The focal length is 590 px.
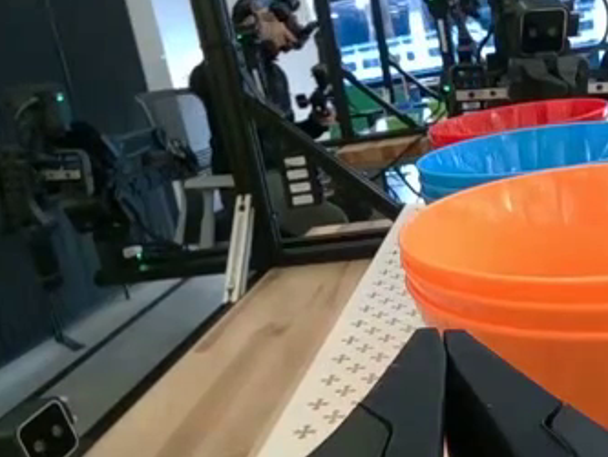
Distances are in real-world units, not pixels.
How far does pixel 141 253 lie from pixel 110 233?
5.1 cm

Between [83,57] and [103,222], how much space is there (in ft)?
9.11

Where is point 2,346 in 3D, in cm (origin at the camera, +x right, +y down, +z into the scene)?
(-131.1, 52.5, 282.0)

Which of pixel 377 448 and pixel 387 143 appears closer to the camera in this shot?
pixel 377 448

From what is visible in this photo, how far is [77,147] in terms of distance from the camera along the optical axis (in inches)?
35.57

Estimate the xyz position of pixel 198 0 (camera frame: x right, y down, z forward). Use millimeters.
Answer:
(-123, -272, 756)

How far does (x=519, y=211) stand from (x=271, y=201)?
63.4cm

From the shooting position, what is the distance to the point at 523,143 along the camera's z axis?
0.33 m

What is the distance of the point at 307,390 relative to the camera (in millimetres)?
220

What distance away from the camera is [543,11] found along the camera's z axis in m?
0.55

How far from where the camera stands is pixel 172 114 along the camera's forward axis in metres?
2.59

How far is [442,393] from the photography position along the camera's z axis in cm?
7.8

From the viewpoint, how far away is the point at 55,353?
2997mm

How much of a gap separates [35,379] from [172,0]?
2.33 meters

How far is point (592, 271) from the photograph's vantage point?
205 millimetres

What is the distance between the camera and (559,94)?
19.82 inches

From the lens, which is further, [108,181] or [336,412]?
[108,181]

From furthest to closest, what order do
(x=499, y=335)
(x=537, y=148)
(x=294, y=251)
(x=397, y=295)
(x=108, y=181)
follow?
1. (x=108, y=181)
2. (x=294, y=251)
3. (x=537, y=148)
4. (x=397, y=295)
5. (x=499, y=335)

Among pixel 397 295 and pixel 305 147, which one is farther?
pixel 305 147

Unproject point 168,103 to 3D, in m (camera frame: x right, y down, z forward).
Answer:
(-0.540, -0.509, 2.582)

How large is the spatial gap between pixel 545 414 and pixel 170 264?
87.8cm

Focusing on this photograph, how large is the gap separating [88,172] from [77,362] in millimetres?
2175

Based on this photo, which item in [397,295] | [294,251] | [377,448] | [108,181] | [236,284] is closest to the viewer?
[377,448]
